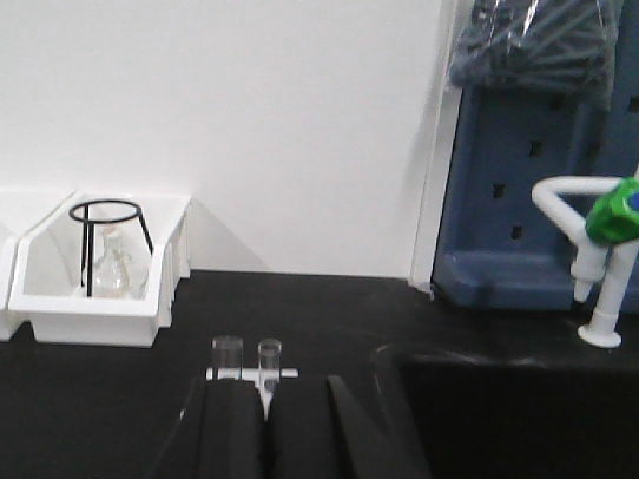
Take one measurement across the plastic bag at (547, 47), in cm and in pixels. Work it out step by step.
Actual size ≈ 16.0 cm
Opposite edges: (459, 38), (614, 55)
Size in the image = √((614 - 459)² + (55 - 38)²) = 156 px
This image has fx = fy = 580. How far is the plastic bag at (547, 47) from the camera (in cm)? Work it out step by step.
Distance = focal length × actual size / size in the image = 580 × 16.0 / 156 = 59.5 cm
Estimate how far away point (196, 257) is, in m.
0.836
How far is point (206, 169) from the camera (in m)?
0.783
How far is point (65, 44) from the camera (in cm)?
72.4
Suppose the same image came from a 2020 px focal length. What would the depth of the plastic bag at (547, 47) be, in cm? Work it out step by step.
Distance = focal length × actual size / size in the image = 2020 × 16.0 / 156 = 207.2 cm
